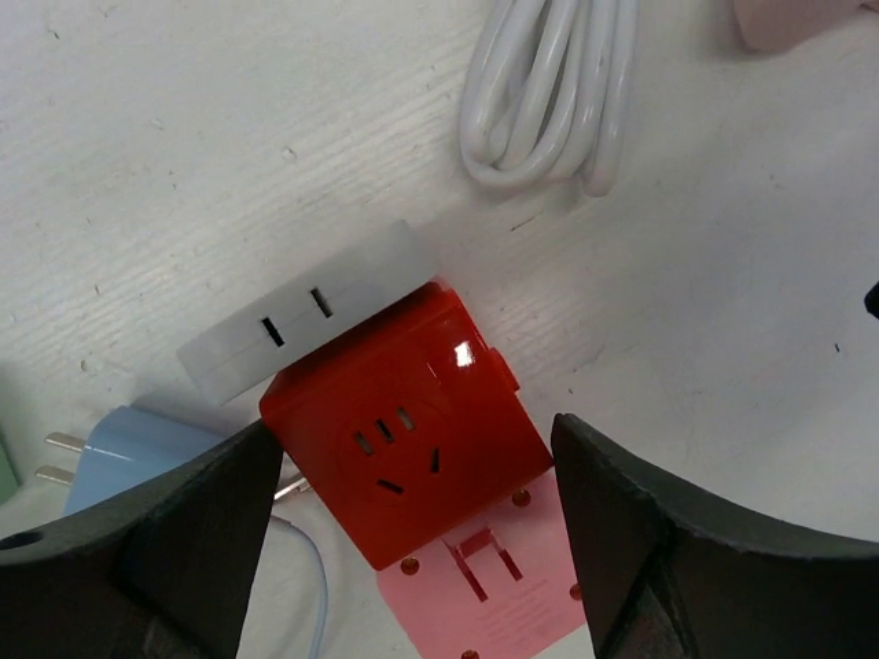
teleop check: sideways distance from claw to the red socket cube (mm)?
Looks like 5 millimeters left.
Is the white adapter on the gripper's right or left side?
Should be left.
What distance along the pointing axis separates the jaws from the light blue plug (mm)?
5 millimeters.
How should I move, left or right, to get my gripper in line with the light blue plug?
That's left.
Is the pink block rightward of where the gripper currently is?
yes
